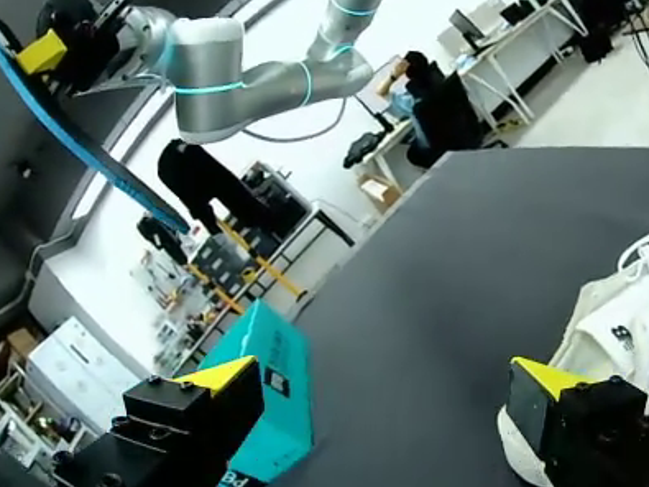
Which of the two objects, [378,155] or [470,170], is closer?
[470,170]

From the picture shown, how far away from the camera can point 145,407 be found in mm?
68

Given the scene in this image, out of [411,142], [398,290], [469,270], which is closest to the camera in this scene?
[469,270]

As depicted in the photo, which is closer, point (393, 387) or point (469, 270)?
point (393, 387)

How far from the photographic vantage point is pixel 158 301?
3539 mm

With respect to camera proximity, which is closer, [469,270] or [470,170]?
[469,270]

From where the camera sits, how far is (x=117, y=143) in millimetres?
2746

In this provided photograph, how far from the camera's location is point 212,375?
9.4 centimetres

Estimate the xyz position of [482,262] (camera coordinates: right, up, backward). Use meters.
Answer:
(0.244, -0.031, -0.500)

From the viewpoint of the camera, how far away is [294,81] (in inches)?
19.87

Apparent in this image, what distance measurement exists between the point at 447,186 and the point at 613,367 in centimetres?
76.7

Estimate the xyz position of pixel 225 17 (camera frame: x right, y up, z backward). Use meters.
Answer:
(-0.975, 1.973, -2.544)

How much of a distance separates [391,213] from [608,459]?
105.4 cm

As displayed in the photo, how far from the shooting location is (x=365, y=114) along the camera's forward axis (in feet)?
10.374

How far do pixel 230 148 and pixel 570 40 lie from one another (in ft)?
13.796

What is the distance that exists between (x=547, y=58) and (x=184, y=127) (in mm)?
4268

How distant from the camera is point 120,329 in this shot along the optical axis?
3126 mm

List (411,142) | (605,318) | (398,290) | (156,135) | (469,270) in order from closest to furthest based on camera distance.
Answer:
(605,318) → (469,270) → (398,290) → (411,142) → (156,135)

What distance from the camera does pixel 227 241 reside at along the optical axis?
2.979m

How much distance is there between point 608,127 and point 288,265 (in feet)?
10.132

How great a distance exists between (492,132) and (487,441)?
346.4 centimetres

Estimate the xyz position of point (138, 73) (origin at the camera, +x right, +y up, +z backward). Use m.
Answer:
(-0.241, 0.203, -0.350)

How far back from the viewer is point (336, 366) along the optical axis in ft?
2.111
